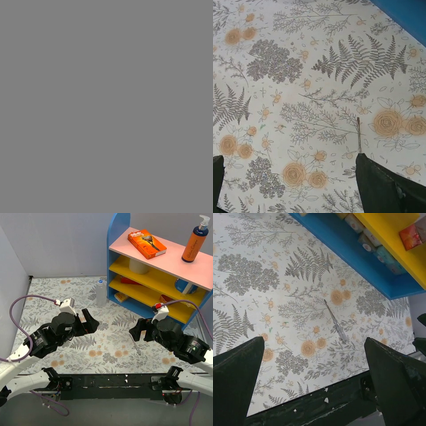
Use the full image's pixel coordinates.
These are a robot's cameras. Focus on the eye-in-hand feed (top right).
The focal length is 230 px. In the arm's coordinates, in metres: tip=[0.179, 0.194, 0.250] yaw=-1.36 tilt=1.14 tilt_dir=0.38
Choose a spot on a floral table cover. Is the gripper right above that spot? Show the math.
Floral table cover: pixel (297, 23)
Spot straight below the gripper: (344, 177)
Offset right in the image ≈ -0.074 m
Offset up in the image ≈ 0.296 m
Image right, in the arm's axes = (cos(yaw), sin(yaw)) = (cos(-1.36), sin(-1.36)) = (0.209, -0.978)
Image up, in the arm's axes = (-sin(yaw), cos(yaw)) = (0.978, 0.209)
Move = offset right × image right + offset up × image up = -0.074 × (0.209, -0.978) + 0.296 × (0.978, 0.209) = (0.274, 0.134) m
Target = tip + move = (0.179, 0.194) + (0.274, 0.134) = (0.453, 0.328) m
Distance to move = √(0.274² + 0.134²) = 0.305 m
Lined up (within 0.02 m)? 0.305 ≥ 0.02, so no
